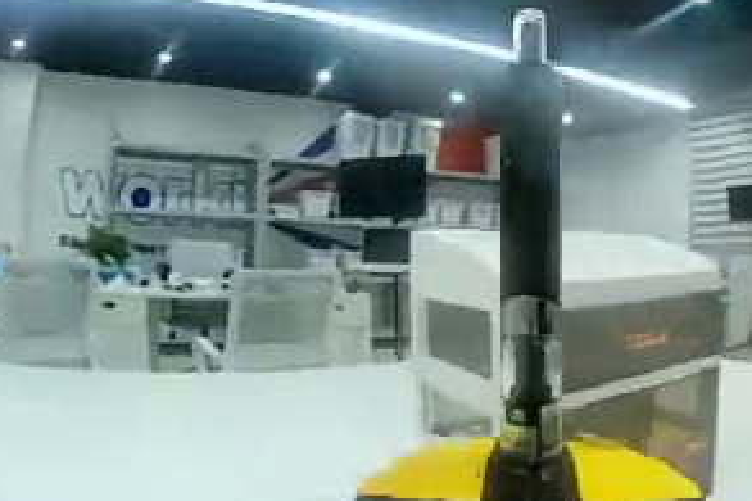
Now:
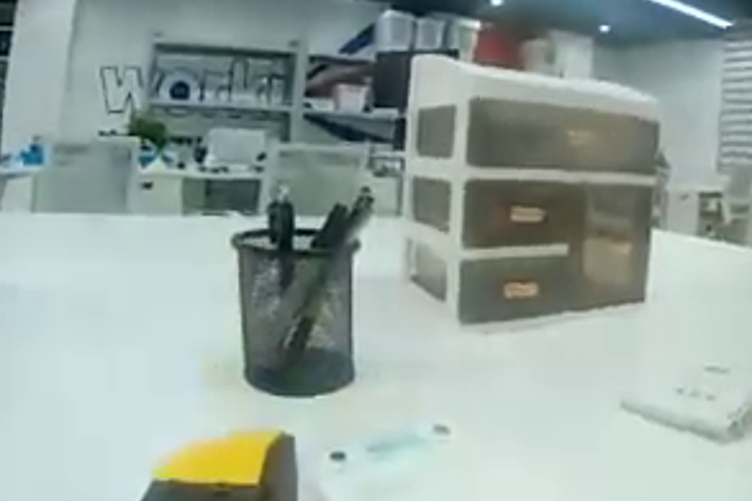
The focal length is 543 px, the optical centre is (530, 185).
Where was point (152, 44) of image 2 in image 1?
[112, 148]
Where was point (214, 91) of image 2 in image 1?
[176, 197]
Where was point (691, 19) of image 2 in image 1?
[657, 104]
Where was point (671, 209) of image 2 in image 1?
hidden
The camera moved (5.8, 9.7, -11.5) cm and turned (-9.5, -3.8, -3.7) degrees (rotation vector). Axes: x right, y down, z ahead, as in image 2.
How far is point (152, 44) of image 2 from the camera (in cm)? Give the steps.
In image 1: (112, 148)
Lens distortion: too large to triangulate
Estimated depth: about 412.3 cm
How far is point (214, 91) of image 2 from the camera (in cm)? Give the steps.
In image 1: (176, 197)
Lens distortion: too large to triangulate
Estimated depth: about 448.0 cm
